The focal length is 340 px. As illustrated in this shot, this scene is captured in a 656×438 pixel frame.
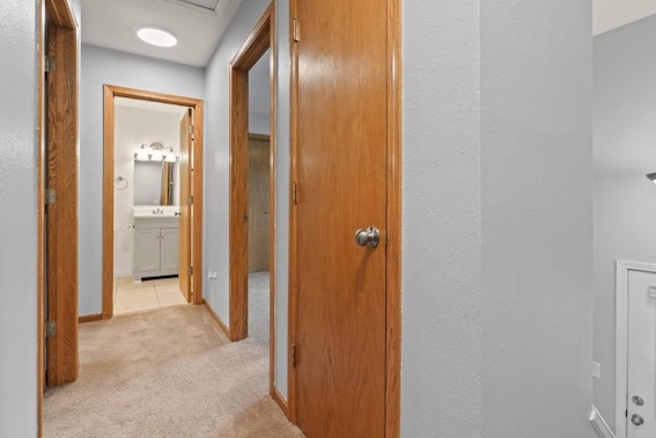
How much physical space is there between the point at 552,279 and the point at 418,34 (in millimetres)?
748

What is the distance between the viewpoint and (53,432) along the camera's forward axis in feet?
5.26

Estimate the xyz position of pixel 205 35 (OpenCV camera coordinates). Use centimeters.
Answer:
(-109, -164, 301)

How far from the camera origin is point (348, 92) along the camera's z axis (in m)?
1.22

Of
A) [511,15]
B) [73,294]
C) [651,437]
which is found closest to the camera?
[511,15]

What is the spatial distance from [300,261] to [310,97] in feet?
2.45

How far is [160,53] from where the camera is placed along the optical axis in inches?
132

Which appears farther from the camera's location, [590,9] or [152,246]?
[152,246]

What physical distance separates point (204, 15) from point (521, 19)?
8.74 feet

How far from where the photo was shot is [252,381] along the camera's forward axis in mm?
2069

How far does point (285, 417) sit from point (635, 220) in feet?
9.26

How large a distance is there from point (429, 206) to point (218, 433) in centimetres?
148

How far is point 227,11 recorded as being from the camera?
263 centimetres

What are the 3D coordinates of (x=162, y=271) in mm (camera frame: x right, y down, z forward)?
(-2379, 756, 4908)

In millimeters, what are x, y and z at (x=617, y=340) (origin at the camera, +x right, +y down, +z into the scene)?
(2260, 943, 2622)

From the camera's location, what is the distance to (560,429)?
0.91m

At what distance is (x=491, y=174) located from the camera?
768 mm

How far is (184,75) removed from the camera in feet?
11.7

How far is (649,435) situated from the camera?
8.16ft

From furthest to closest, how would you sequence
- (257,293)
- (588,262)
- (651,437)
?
1. (257,293)
2. (651,437)
3. (588,262)

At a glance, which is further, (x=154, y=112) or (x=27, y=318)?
(x=154, y=112)

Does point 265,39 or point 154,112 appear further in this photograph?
point 154,112

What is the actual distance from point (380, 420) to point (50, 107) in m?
2.36
